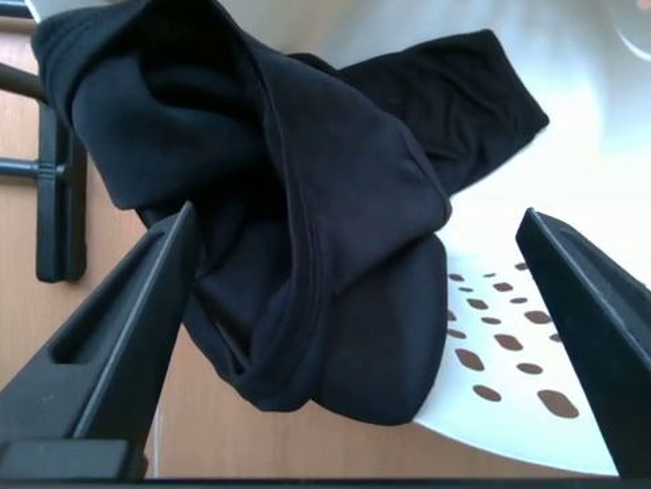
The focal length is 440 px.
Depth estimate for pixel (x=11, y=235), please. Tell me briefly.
From the lens, pixel (x=11, y=235) is about 49.4 cm away.
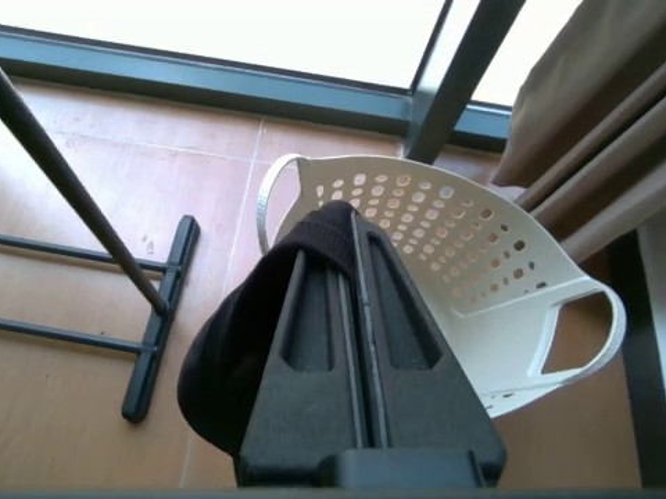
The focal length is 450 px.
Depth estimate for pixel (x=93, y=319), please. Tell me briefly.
From the lens, pixel (x=93, y=319) is about 91.8 cm away.
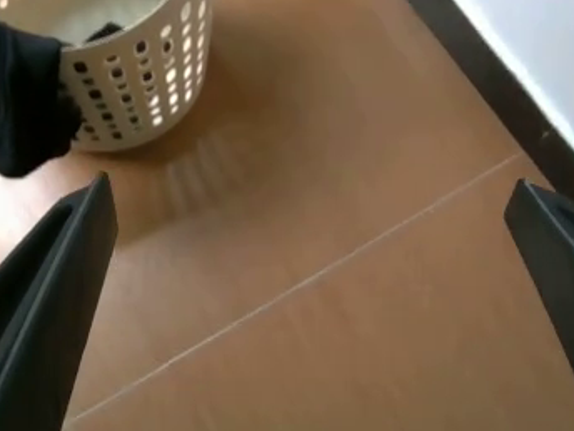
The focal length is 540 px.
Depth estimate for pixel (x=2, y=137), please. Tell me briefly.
From the lens, pixel (x=2, y=137) is about 57.6 cm away.
